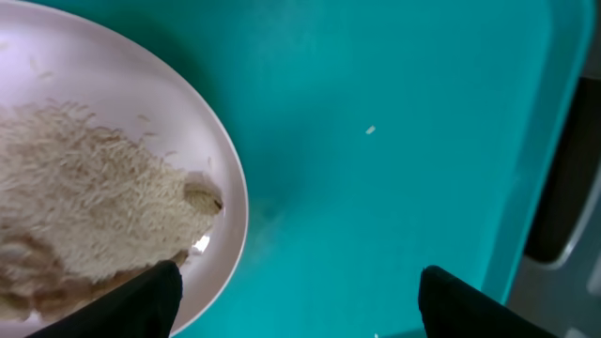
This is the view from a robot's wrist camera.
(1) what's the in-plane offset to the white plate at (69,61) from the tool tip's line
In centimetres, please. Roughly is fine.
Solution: 10 centimeters left, 6 centimeters up
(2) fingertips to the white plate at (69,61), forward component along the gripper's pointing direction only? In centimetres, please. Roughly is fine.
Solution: 7 centimeters
